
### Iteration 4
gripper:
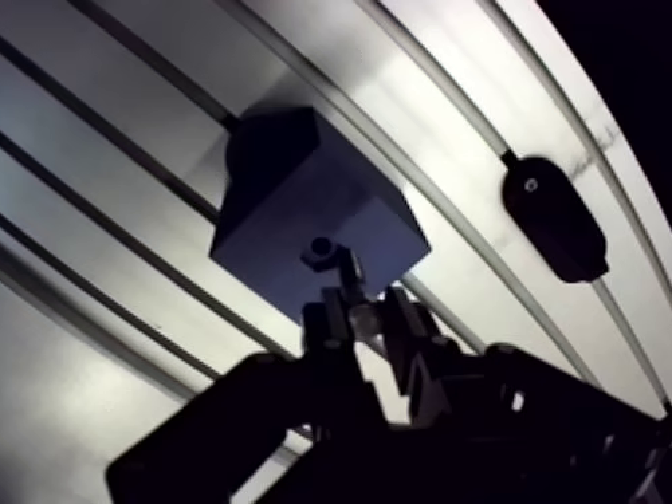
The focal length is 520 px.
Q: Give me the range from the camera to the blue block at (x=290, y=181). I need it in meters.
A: 0.218 m.
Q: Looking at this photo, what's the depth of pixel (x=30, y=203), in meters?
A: 0.281 m.
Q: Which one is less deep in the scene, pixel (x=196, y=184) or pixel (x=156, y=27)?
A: Pixel (x=156, y=27).

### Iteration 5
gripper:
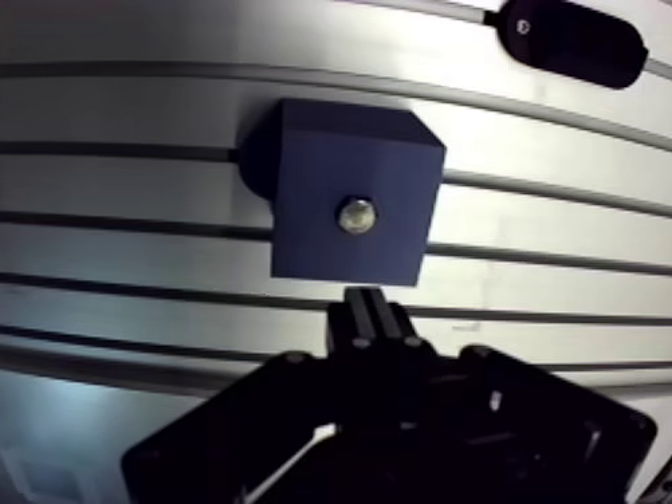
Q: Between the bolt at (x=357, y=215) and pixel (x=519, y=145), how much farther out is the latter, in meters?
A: 0.067 m.
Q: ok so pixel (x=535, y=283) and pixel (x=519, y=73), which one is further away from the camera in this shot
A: Pixel (x=535, y=283).
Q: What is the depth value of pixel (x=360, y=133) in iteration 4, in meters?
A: 0.283 m.
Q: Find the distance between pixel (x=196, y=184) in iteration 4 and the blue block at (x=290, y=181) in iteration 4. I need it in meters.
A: 0.092 m.
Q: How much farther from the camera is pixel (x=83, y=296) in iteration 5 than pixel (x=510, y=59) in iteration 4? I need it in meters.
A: 0.061 m.
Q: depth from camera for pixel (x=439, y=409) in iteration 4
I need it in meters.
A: 0.116 m.
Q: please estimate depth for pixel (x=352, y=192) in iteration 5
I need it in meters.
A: 0.233 m.
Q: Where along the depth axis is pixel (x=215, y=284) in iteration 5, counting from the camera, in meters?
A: 0.331 m.
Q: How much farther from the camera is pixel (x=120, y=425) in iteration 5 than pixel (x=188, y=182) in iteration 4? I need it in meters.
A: 0.091 m.
